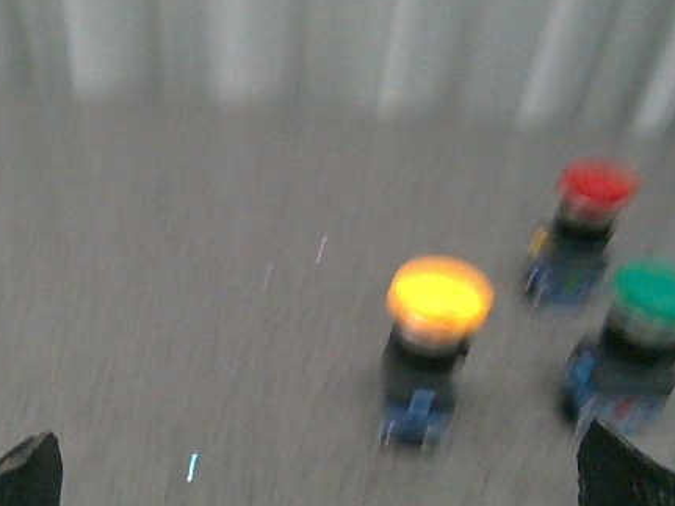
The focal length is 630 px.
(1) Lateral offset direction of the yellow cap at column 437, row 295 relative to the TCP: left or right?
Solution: Right.
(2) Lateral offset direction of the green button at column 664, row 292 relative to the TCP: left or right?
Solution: Right.
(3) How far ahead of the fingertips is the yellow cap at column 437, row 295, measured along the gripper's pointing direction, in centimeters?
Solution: Around 13.2cm.
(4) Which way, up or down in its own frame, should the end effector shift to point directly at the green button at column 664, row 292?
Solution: Down.
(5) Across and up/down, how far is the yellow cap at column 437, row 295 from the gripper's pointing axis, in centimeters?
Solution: Right: 6.2cm / down: 4.2cm.
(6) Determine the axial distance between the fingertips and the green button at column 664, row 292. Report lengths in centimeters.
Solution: Around 13.9cm.
